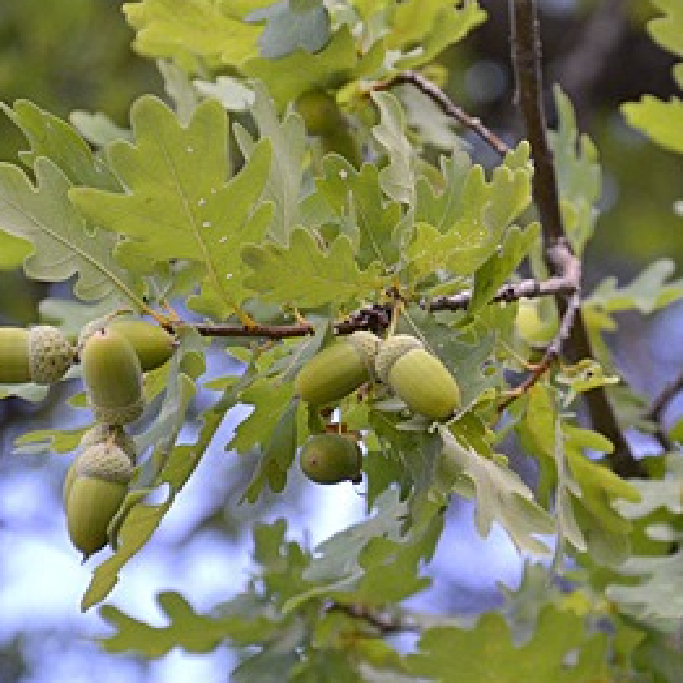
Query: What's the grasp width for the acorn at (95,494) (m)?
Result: 0.014 meters
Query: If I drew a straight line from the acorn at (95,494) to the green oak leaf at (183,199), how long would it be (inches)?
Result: 3.1 inches
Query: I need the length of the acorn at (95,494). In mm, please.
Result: 27 millimeters
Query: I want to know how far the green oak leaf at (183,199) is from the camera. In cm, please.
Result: 70.1 centimeters
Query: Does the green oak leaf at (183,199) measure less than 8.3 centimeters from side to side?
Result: yes
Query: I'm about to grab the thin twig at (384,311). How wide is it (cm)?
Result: 0.4 centimeters
